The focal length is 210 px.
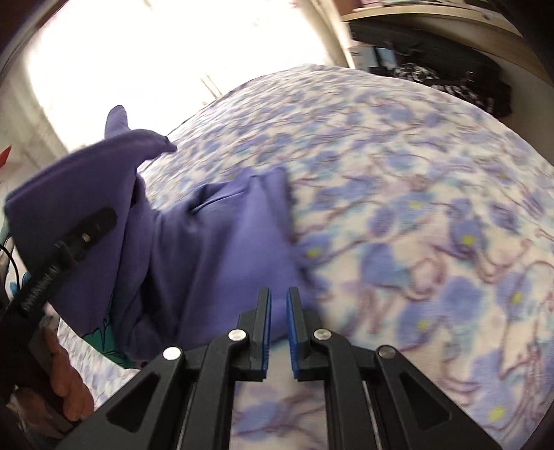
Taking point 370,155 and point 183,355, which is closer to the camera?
point 183,355

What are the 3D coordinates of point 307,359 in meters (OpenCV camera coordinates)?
(0.011, 0.045, 0.069)

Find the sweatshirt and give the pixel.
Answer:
(215, 242)

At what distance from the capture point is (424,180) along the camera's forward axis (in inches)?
8.05

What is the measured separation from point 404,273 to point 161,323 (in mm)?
257

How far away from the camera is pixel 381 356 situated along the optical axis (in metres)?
0.06

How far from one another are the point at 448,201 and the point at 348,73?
56.4 cm

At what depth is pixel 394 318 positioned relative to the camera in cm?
14.7

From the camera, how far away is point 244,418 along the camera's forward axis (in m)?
0.14

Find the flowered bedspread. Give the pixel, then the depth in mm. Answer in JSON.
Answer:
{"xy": [416, 225], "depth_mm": 182}

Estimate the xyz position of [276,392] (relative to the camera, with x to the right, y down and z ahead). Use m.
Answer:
(-0.001, 0.132, 0.148)

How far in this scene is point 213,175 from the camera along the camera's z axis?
1.427 ft

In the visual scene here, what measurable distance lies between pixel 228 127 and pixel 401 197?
0.56 meters

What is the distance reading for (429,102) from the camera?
10.84 inches

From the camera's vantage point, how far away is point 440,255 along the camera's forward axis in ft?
0.50

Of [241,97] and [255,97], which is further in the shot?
[241,97]

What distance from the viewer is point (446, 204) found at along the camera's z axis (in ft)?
0.57

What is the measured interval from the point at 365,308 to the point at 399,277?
42mm

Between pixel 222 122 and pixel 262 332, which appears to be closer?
pixel 262 332
